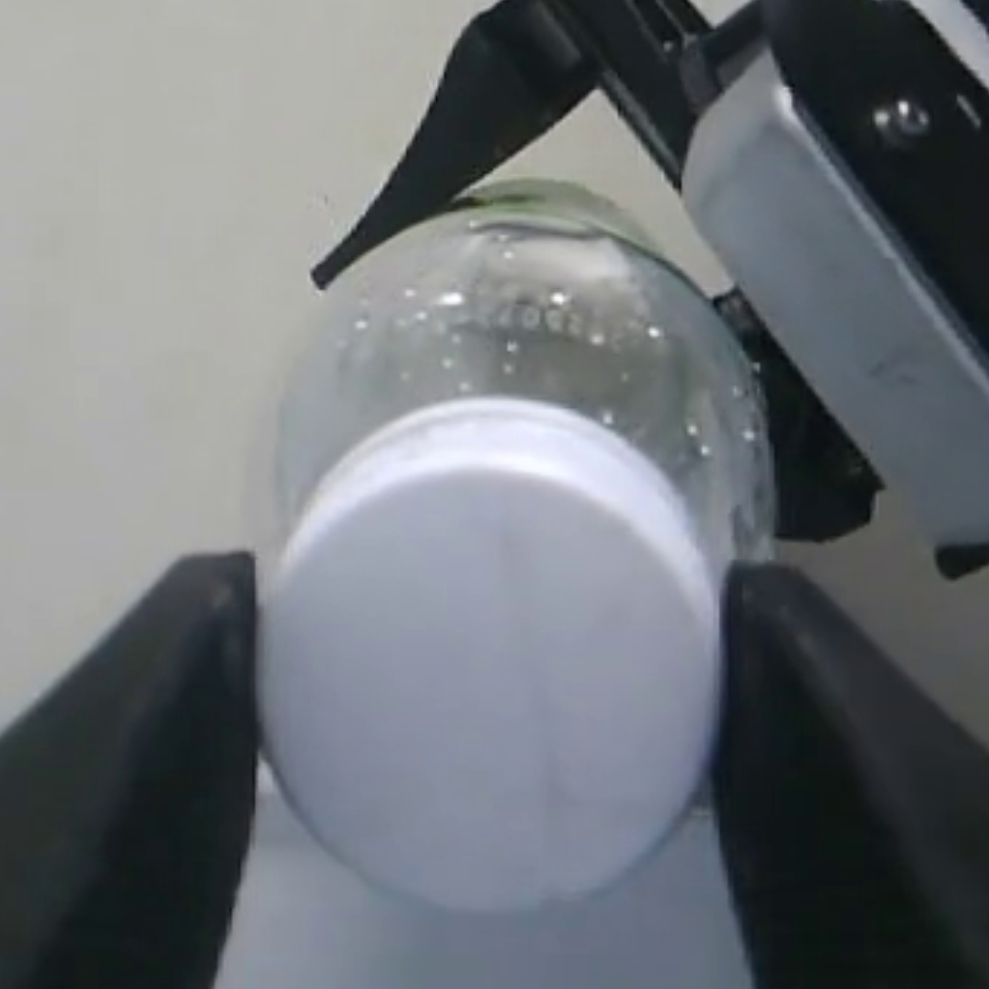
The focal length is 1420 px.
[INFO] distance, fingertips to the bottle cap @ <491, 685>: 0.021 m.
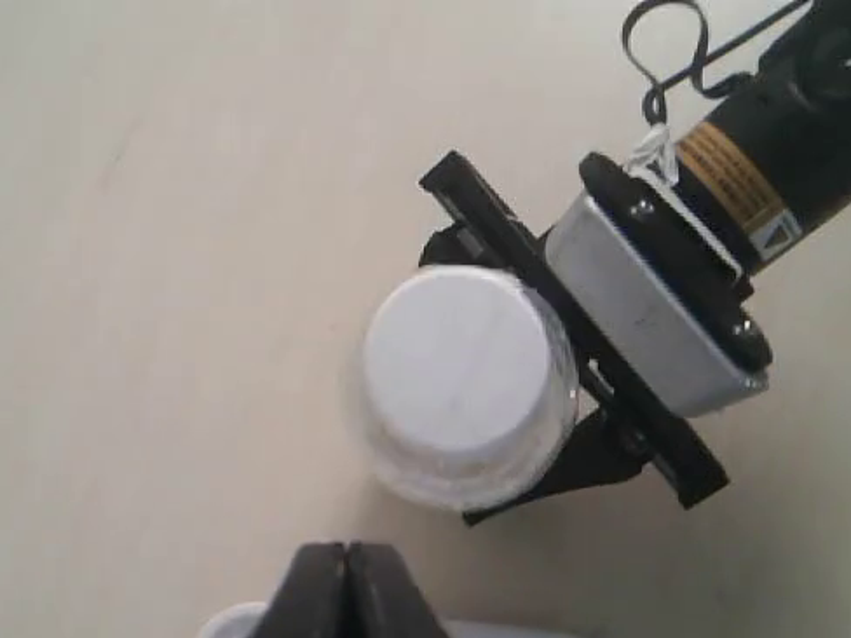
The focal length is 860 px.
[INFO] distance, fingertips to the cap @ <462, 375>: 0.080 m.
